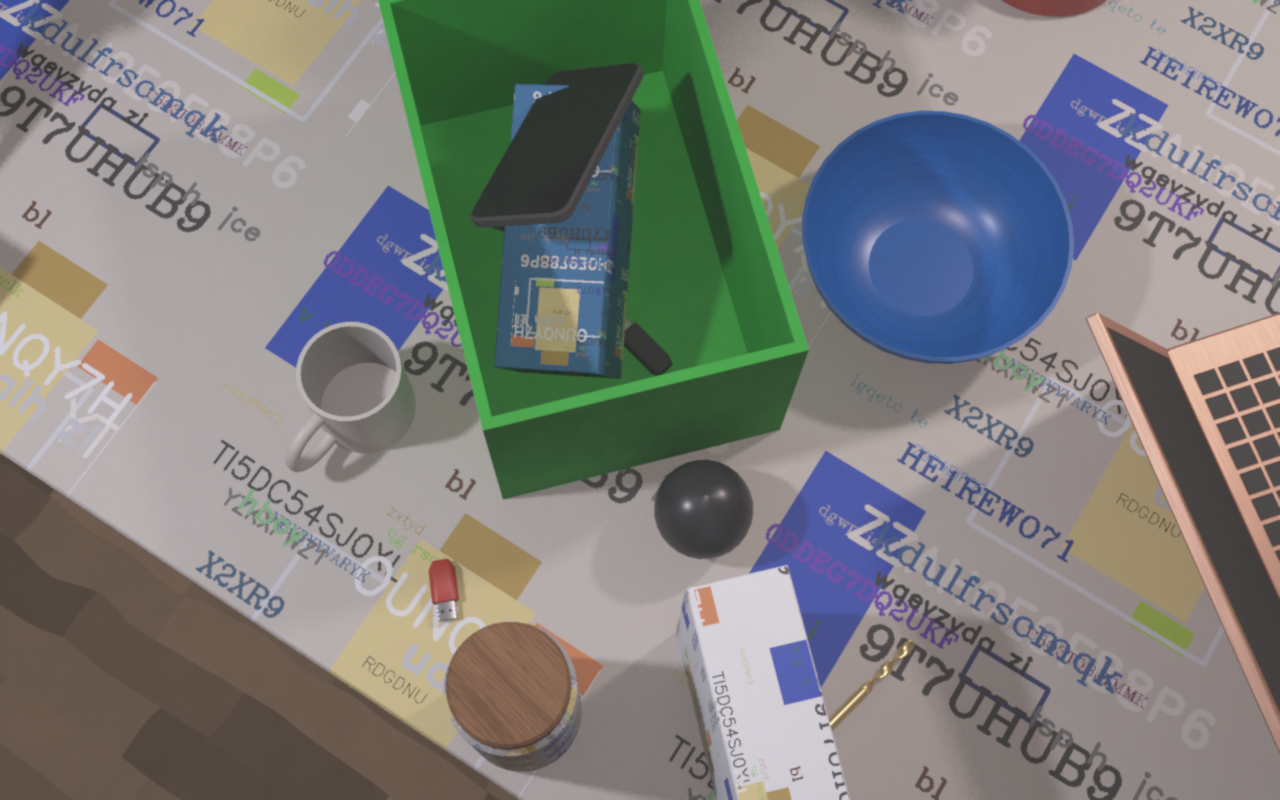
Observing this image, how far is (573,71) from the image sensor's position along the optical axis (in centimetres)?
103.2

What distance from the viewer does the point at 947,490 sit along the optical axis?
107.4 cm

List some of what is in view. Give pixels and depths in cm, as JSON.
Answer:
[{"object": "bowl", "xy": [937, 237], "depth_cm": 112.7}]

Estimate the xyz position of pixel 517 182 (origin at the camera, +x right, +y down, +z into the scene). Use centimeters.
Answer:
(-7.6, -13.6, 96.3)

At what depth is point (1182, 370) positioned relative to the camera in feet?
3.578

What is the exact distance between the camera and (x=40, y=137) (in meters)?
1.145

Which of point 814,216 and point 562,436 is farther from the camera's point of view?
point 814,216

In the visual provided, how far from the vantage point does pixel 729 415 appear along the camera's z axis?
1.015 m

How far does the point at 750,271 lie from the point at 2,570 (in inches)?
40.97

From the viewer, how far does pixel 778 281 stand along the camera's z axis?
0.936 m

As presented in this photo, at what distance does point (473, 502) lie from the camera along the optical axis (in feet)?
3.499

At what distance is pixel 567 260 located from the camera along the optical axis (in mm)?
1017

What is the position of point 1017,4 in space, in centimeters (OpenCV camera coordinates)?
(28.9, -30.2, 118.1)

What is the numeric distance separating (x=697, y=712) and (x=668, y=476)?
0.155m

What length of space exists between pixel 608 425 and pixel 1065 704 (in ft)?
1.192

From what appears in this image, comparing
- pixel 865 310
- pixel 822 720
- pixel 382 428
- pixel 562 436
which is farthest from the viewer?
pixel 865 310

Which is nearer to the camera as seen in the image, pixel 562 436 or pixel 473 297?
pixel 562 436

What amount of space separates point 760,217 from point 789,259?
0.589ft
